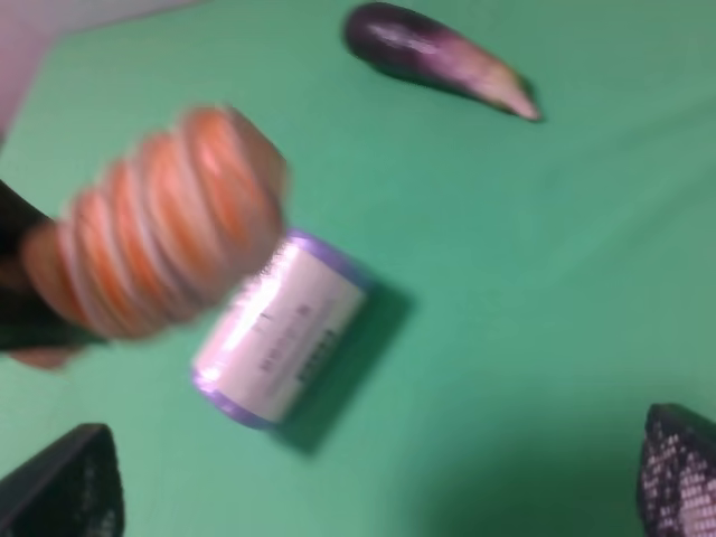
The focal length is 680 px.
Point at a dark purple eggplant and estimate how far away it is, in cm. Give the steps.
Pixel: (436, 55)
Edge pixels: (436, 88), (455, 31)
Size in the image = sqrt((455 - 436)^2 + (88 - 31)^2) = 60 px
Actual size ≈ 3.8 cm
Distance from the camera = focal length * actual size / size in the image = 680 * 3.8 / 60 = 43.1 cm
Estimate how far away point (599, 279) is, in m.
0.366
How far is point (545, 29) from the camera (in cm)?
45.7
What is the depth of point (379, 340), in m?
0.419
